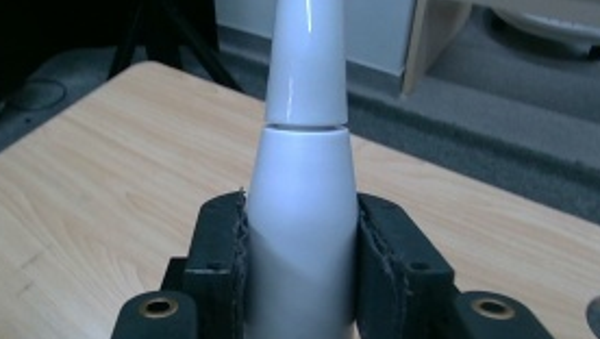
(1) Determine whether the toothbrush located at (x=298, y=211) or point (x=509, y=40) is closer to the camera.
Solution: The toothbrush located at (x=298, y=211) sits closer.
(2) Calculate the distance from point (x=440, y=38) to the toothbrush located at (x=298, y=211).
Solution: Best guess: 1.64m.
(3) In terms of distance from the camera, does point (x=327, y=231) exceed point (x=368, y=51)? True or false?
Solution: False.
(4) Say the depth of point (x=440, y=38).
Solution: Roughly 1.60m from the viewpoint.
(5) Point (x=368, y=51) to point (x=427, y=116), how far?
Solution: It comes to 0.27m.
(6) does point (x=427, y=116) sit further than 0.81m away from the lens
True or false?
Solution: True.
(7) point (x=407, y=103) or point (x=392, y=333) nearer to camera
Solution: Closer: point (x=392, y=333)
